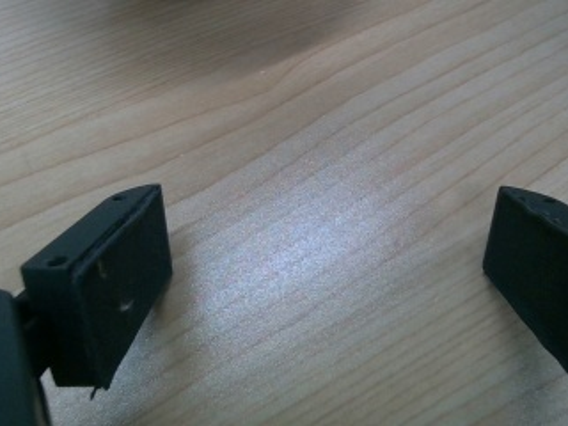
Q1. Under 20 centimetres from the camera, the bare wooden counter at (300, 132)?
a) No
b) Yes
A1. b

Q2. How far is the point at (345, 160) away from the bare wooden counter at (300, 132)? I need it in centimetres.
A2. 1.7 centimetres

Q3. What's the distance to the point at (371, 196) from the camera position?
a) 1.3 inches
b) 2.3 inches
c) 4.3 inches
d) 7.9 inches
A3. c

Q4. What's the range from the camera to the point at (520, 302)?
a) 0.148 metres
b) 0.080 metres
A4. b

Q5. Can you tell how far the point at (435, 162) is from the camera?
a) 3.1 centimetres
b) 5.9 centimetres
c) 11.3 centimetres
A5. c

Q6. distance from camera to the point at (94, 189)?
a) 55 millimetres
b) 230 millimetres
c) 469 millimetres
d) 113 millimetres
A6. d

